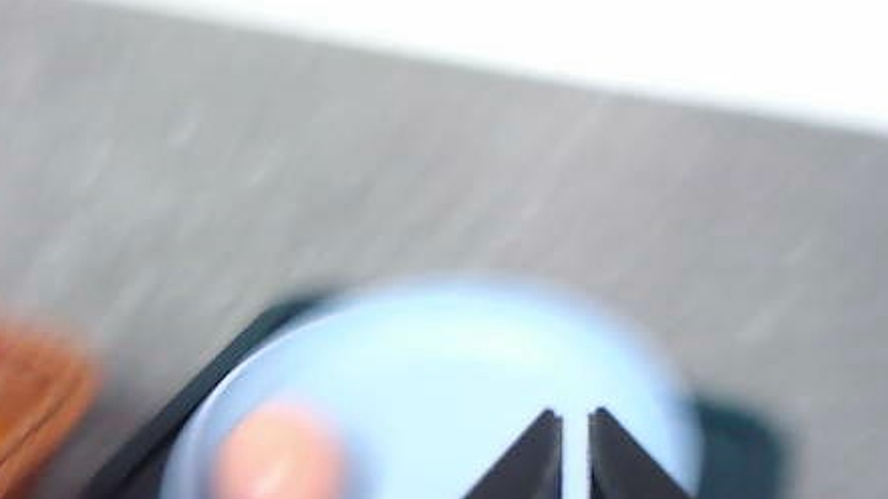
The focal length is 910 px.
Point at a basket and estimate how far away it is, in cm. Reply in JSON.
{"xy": [23, 379], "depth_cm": 35.0}
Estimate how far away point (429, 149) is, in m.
0.612
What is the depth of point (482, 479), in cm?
10.1
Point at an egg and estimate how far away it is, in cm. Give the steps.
Pixel: (278, 479)
Endpoints: (212, 473), (345, 473)
Size in the image = 345 - 212 = 133 px
Physical size ≈ 5.0 cm
Depth = focal length * physical size / size in the image = 910 * 5.0 / 133 = 34.2 cm
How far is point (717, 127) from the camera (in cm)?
66.6
